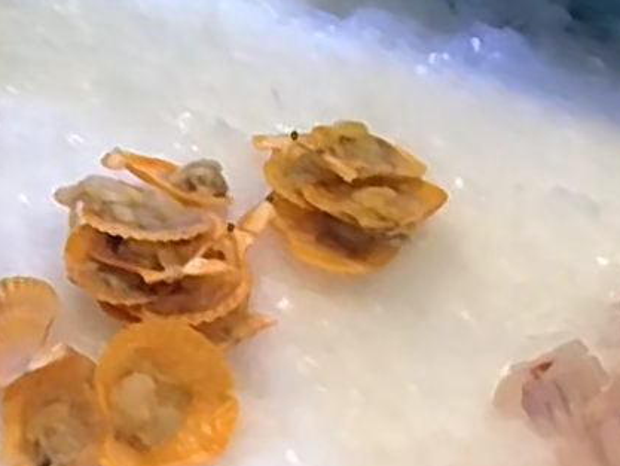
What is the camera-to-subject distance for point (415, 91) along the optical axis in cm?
58.7

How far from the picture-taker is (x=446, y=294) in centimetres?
49.1

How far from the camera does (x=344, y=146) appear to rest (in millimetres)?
528

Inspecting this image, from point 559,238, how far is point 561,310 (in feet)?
0.16

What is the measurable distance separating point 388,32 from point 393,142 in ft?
0.31

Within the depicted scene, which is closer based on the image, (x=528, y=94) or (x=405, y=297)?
(x=405, y=297)

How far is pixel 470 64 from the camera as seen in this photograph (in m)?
0.60

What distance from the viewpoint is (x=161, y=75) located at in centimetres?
58.8

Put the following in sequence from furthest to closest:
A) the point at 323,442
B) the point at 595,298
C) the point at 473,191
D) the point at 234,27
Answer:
the point at 234,27 → the point at 473,191 → the point at 595,298 → the point at 323,442

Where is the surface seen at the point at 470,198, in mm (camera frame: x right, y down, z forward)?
(82, -18, 531)

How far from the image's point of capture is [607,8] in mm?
620

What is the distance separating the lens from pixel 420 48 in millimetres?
611

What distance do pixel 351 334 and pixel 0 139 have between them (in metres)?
0.23

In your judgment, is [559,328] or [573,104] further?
[573,104]

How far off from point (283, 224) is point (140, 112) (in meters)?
0.13

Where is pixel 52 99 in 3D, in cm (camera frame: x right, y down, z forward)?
(-14.9, -7.8, 56.6)

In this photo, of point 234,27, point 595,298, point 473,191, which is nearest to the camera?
point 595,298

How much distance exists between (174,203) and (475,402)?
16.8cm

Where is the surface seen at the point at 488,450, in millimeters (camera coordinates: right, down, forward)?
(76, 94, 436)

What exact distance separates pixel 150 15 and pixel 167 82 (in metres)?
0.06

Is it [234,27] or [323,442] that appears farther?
[234,27]

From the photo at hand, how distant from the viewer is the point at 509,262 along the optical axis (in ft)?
1.65

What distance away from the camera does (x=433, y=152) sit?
55.6 cm
